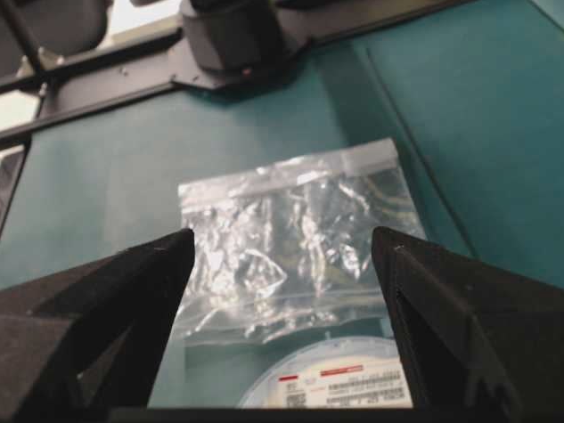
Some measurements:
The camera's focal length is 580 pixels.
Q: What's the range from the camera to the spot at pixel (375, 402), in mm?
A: about 392mm
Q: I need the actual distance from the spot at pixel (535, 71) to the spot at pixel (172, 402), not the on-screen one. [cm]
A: about 49.6cm
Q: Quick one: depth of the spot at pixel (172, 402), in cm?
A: about 43.9cm
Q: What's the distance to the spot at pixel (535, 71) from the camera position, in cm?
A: about 62.2cm
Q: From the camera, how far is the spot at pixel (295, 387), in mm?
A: about 413mm
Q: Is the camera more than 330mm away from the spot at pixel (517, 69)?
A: yes
